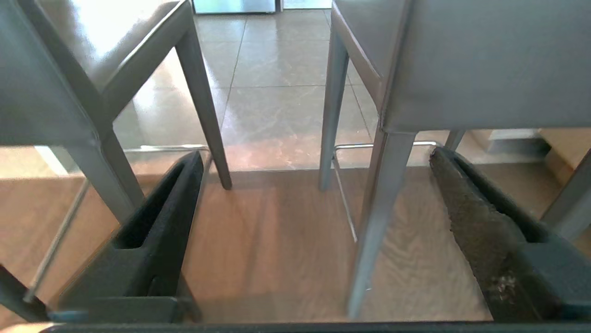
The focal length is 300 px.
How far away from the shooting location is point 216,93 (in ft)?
4.594

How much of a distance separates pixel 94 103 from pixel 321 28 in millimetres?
1913

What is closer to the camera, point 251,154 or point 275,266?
point 275,266

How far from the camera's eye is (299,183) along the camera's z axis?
0.977 metres

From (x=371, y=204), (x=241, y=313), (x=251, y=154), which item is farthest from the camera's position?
(x=251, y=154)

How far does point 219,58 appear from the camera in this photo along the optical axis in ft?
5.456

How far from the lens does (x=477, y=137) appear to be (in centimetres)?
112.3

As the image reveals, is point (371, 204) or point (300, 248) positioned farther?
point (300, 248)

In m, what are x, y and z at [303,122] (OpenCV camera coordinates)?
(0.034, -0.188, 1.217)

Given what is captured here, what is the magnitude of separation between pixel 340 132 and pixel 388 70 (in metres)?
0.886

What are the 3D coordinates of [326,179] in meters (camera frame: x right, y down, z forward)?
(0.096, 0.033, 0.919)

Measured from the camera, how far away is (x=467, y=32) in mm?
254

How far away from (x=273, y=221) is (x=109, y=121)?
1.947 ft

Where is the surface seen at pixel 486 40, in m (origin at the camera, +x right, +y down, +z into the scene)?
(0.169, -0.114, 0.259)

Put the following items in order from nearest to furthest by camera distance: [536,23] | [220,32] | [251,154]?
[536,23] < [251,154] < [220,32]

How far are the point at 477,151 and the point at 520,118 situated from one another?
2.857ft

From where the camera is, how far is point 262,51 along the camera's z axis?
5.649 feet

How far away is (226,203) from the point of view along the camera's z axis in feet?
3.015

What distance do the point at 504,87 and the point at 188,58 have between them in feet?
1.872

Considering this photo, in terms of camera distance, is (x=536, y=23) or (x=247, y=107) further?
(x=247, y=107)

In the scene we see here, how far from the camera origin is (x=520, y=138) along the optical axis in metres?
1.017

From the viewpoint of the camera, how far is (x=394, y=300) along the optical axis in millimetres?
707

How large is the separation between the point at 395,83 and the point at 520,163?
1.017 meters
